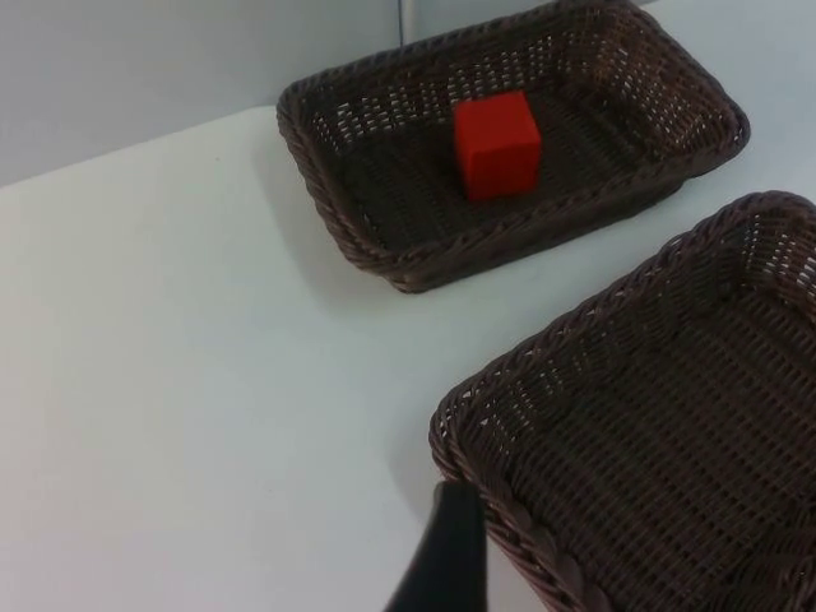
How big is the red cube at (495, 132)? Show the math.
Physical size ~ 6.8 cm
Edges: (489, 97), (508, 194)
Size in pixels = sqrt((508 - 489)**2 + (194 - 97)**2) = 99 px
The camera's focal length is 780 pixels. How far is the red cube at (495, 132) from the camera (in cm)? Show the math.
Distance from the camera = focal length * physical size / size in pixels = 780 * 6.8 / 99 = 53.6 cm
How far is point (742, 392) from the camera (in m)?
0.48
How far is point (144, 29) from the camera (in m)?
0.56
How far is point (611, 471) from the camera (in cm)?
45.4
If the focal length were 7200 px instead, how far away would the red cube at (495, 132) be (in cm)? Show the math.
Distance from the camera = focal length * physical size / size in pixels = 7200 * 6.8 / 99 = 494.5 cm
